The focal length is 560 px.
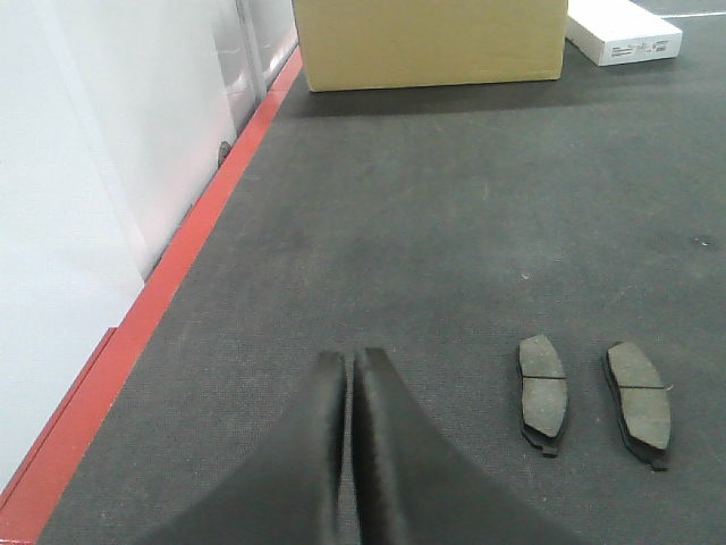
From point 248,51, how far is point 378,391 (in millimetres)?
1069

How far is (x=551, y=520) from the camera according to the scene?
35.9 cm

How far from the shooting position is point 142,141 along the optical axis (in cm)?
66.4

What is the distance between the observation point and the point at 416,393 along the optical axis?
45.4 centimetres

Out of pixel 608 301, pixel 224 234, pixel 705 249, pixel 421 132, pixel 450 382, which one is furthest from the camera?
pixel 421 132

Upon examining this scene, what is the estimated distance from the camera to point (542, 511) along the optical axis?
0.364 m

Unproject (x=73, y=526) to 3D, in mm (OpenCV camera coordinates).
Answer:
(-193, 195, 397)

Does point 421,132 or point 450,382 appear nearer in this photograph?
point 450,382

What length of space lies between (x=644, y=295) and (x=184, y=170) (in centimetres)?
57.2

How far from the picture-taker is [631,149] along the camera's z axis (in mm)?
738

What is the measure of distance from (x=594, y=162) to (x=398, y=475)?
72.8 centimetres

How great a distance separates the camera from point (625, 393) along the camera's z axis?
1.373 feet

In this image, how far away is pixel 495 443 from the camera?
0.411 meters

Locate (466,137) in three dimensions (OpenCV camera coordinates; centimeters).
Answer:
(17.2, -16.1, 82.5)

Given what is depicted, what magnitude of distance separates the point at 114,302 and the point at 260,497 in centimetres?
56.7

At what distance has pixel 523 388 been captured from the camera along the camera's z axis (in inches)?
16.99

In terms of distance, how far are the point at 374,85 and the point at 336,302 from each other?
57.5cm

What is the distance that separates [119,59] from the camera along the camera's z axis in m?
0.627

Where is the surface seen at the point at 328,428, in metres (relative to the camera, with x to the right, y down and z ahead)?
(-0.003, 0.029, 0.090)

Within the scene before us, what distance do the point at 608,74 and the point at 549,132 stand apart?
245mm

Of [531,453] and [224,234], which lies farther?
[224,234]

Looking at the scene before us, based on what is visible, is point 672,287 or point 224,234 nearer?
point 672,287

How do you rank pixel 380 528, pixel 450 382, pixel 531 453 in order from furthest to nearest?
1. pixel 450 382
2. pixel 531 453
3. pixel 380 528
